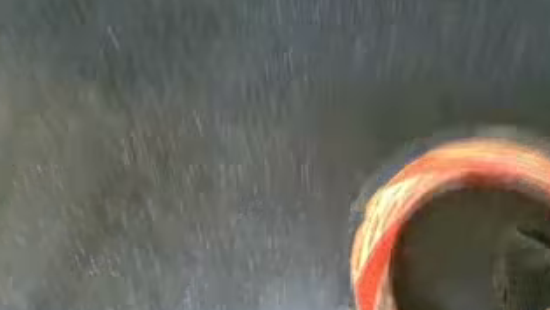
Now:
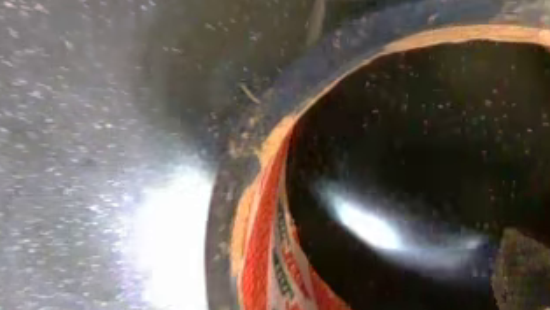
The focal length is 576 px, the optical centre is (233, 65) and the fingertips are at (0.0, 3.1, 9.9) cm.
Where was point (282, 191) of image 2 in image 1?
[387, 281]
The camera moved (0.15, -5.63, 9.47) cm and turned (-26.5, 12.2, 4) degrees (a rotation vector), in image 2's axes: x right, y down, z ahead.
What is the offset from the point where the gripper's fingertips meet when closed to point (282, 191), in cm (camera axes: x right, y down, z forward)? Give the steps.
Same point in image 1: (387, 281)
Lens distortion: small
With the camera's turn undone = (387, 281) rotated by (26.5, -12.2, -4) degrees = (258, -4)
Shift in y = -4 - 191 = -195 px
Pixels from centre = -4 - 65 = -69 px
Depth = (focal length · move down - pixels from centre · move ahead) / shift = (576 · (-5.63) - (-69) · 9.47) / (-195) = (-3242.88 - (-653.43)) / (-195) = -2589.45 / (-195) = 13.3 cm
Right of the camera = (x - centre x) · depth / focal length = (282 - 233) · 13.3 / 576 = 1.1 cm
Down from the camera = (y - centre y) · depth / focal length = (191 - 65) · 13.3 / 576 = 2.9 cm
Offset = (right, down, depth) - fingertips = (1.1, 2.9, 13.3) - (0.0, 3.1, 9.9) = (1.1, -0.2, 3.4) cm
Between the fingers? no
